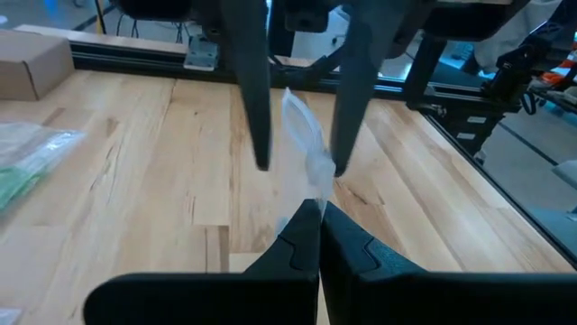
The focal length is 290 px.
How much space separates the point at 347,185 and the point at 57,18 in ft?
11.005

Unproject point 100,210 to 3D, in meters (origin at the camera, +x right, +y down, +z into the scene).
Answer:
(-0.172, 0.041, 0.262)

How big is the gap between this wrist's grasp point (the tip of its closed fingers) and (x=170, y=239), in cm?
18.7

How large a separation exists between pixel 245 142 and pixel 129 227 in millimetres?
177

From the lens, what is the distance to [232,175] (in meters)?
0.332

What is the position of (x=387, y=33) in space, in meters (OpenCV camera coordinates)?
(0.034, -0.046, 0.102)

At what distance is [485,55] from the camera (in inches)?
67.97

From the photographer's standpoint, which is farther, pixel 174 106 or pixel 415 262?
pixel 174 106

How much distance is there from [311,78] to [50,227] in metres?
0.439

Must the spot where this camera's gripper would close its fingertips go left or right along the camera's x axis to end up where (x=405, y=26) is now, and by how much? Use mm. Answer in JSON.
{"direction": "right", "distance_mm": 37}

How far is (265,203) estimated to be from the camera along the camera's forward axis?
30.6 cm

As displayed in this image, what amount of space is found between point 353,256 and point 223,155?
310 millimetres

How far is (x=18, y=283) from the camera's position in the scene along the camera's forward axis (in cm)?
20.2

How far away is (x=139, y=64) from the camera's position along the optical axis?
481 millimetres

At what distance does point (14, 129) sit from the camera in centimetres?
32.6

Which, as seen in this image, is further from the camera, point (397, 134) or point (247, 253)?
point (397, 134)

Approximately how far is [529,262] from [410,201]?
0.131 metres

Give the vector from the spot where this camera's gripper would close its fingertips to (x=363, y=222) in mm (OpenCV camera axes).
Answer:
(67, 42, 200)

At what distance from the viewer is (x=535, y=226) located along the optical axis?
35.3 centimetres

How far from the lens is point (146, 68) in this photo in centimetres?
48.3

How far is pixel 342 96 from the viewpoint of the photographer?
0.102 meters

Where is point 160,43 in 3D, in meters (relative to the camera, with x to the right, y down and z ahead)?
(-0.262, -0.243, 0.581)

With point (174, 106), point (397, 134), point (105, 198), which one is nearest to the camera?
point (105, 198)

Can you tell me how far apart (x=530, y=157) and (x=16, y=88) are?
273.1cm

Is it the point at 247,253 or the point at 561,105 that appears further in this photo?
the point at 561,105

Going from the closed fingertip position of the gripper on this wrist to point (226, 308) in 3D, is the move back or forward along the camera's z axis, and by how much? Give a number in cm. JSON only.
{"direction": "back", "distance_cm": 7.5}

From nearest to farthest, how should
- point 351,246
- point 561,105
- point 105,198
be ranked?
point 351,246, point 105,198, point 561,105
